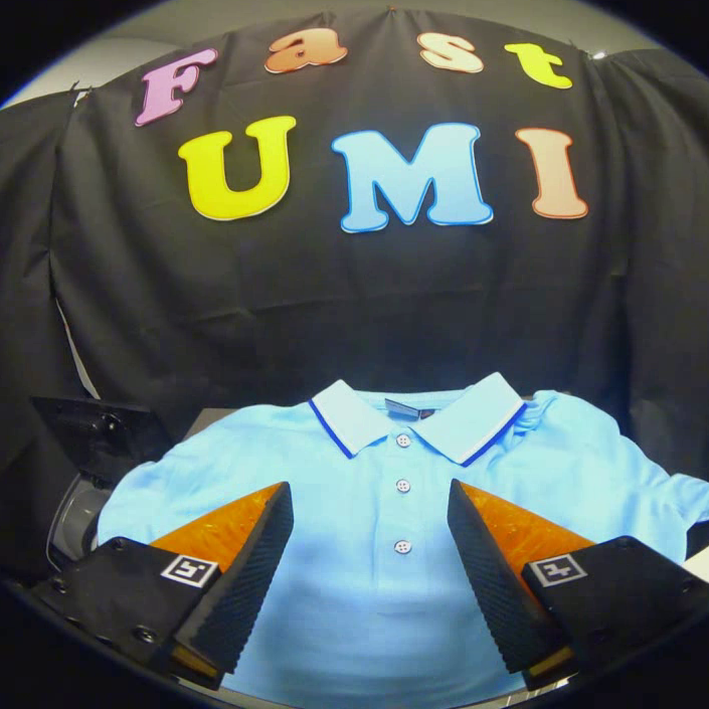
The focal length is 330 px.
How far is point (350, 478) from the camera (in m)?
0.21
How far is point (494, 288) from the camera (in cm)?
75.7
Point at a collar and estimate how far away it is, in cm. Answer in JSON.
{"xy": [478, 410], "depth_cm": 23.3}
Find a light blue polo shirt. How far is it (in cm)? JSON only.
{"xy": [357, 449], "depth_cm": 22.9}
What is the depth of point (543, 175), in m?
0.60
